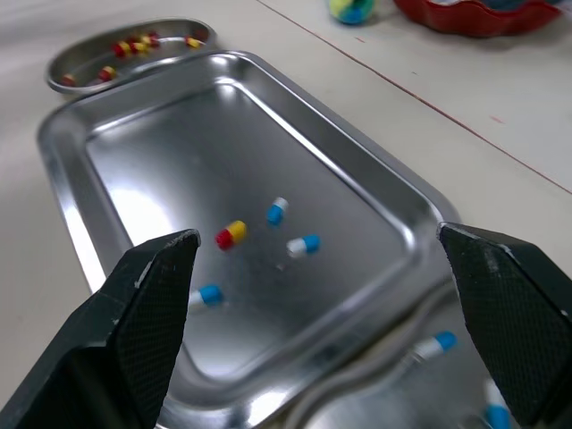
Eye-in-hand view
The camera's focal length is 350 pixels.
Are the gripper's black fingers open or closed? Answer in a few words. Open, holding nothing
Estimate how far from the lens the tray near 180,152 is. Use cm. Around 29.5 cm.
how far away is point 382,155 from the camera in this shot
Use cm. Estimated at 25.2 cm.
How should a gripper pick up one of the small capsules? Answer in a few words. Pinch it gently by its sides
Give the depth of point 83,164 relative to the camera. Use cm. Around 28.3 cm.
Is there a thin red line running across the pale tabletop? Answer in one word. Yes
